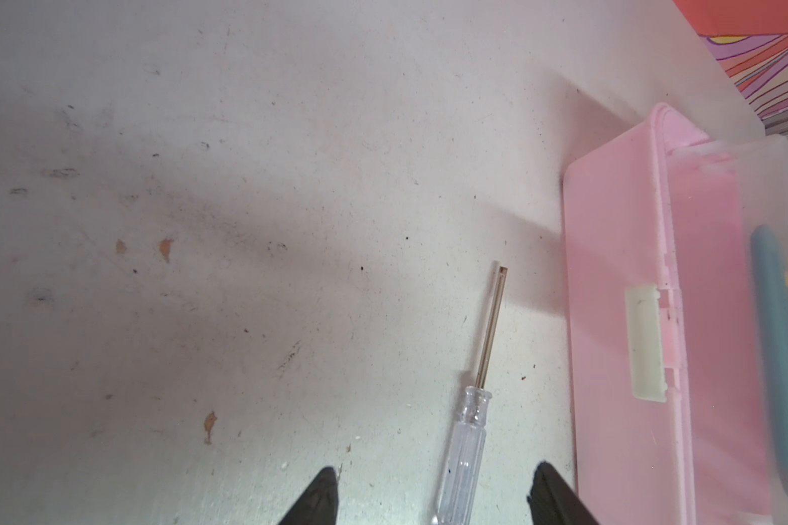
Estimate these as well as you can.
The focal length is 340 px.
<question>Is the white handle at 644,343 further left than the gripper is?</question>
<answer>No</answer>
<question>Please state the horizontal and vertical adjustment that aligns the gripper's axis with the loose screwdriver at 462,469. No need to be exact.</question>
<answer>The gripper should go 2 cm right and 7 cm down.</answer>
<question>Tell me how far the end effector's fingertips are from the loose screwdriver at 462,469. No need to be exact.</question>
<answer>Around 9 cm, I'd say.</answer>
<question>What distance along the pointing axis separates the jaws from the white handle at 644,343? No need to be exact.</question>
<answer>The white handle at 644,343 is 6 cm ahead.</answer>
